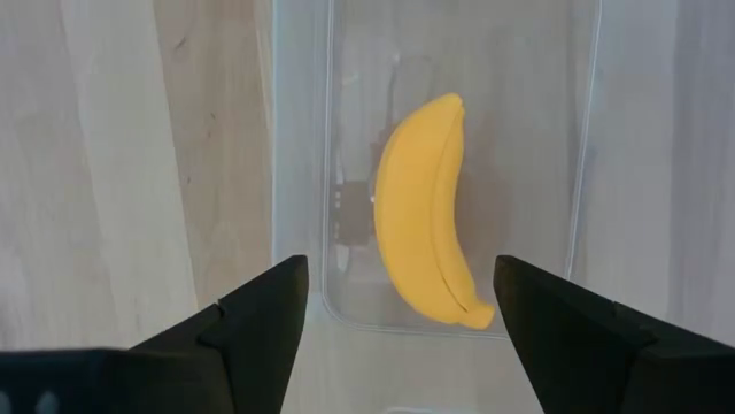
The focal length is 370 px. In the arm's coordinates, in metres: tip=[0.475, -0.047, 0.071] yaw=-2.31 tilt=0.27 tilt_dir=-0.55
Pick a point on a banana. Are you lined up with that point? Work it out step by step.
Banana: at (425, 262)
Where the gripper would land: (402, 255)
Offset right in the image ≈ 0.008 m
Offset up in the image ≈ -0.002 m
Image right, in the arm's axes = (cos(yaw), sin(yaw)) = (cos(-2.31), sin(-2.31)) = (-0.674, -0.739)
Image up, in the arm's axes = (-sin(yaw), cos(yaw)) = (0.739, -0.674)
Move = offset right × image right + offset up × image up = 0.008 × (-0.674, -0.739) + (-0.002) × (0.739, -0.674) = (-0.007, -0.005) m
Target = tip + move = (0.475, -0.047) + (-0.007, -0.005) = (0.468, -0.052) m
Distance to move = √((-0.007)² + (-0.005)²) = 0.009 m
Lined up (within 0.02 m)? 0.009 < 0.02, so yes
